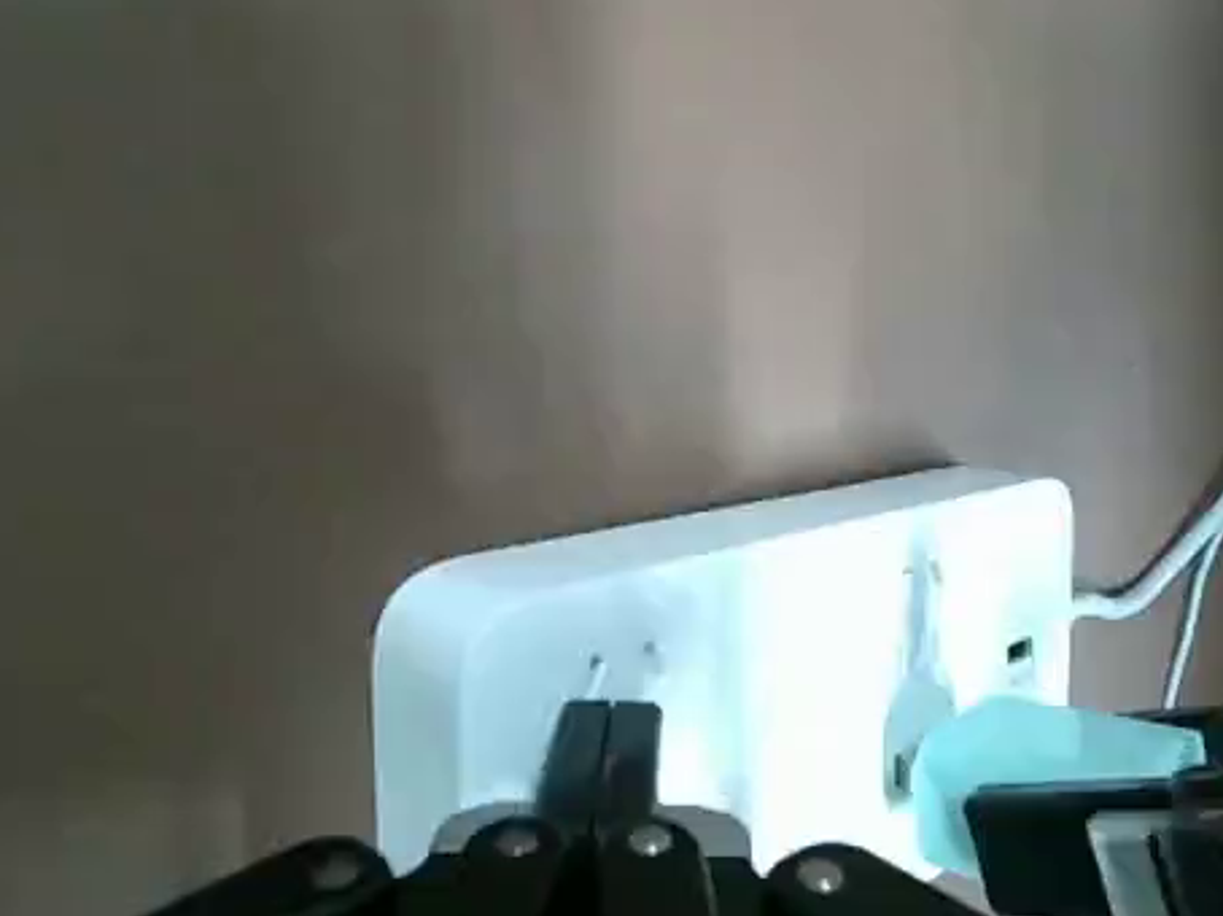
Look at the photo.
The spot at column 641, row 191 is 0 cm above the tabletop.
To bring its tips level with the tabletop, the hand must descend 3 cm.
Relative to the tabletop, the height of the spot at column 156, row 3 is 0 cm.
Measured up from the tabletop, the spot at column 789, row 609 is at 3 cm.
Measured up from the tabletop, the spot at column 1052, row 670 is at 3 cm.
